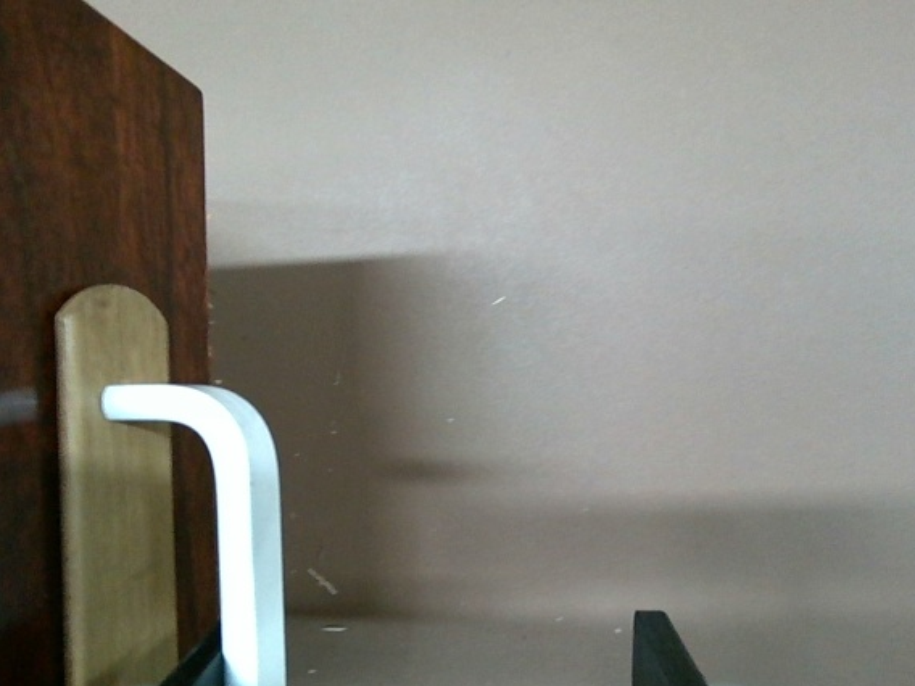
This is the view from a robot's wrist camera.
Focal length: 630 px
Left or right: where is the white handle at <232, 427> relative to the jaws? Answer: left
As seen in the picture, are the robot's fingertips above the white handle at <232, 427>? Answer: no
